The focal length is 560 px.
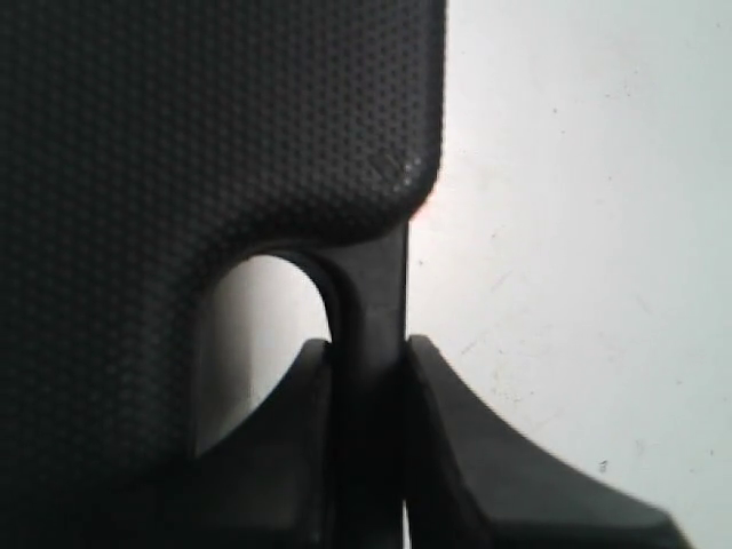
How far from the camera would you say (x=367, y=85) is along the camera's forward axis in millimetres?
73

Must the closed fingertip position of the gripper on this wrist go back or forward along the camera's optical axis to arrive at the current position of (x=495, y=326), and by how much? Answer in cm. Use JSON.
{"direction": "forward", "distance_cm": 5.8}

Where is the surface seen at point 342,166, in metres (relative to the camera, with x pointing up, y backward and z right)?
(0.011, -0.073, -0.003)

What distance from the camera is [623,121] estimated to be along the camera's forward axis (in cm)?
20.0

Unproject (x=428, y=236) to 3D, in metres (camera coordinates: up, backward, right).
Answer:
(0.004, -0.166, 0.019)

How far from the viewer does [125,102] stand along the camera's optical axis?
6.8 cm

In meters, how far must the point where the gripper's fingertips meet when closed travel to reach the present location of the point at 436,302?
0.055

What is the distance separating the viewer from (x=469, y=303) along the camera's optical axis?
173 mm

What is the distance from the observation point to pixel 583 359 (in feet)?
0.641

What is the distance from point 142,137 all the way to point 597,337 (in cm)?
17.4

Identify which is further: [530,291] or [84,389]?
[530,291]

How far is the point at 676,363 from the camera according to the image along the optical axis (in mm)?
217

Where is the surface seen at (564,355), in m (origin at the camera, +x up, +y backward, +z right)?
(-0.036, -0.191, 0.068)

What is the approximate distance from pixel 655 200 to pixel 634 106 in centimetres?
3.5

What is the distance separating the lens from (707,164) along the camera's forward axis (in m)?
0.221

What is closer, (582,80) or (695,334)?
(582,80)

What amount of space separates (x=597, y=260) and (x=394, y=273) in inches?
4.85

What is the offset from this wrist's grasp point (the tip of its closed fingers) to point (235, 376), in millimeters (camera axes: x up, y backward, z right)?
(0, -22, -34)

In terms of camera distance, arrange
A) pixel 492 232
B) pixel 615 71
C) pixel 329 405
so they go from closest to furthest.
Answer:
1. pixel 329 405
2. pixel 492 232
3. pixel 615 71

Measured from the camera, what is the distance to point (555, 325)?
18.9 cm

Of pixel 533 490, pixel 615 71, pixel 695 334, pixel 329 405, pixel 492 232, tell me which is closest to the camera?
pixel 533 490

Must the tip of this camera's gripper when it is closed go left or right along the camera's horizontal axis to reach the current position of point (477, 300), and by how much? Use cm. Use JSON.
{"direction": "right", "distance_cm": 3.4}

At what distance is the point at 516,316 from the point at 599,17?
0.347ft

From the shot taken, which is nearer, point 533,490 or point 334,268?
point 533,490

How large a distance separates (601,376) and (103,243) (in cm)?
18.0

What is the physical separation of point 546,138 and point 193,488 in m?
0.158

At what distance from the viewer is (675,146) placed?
0.213m
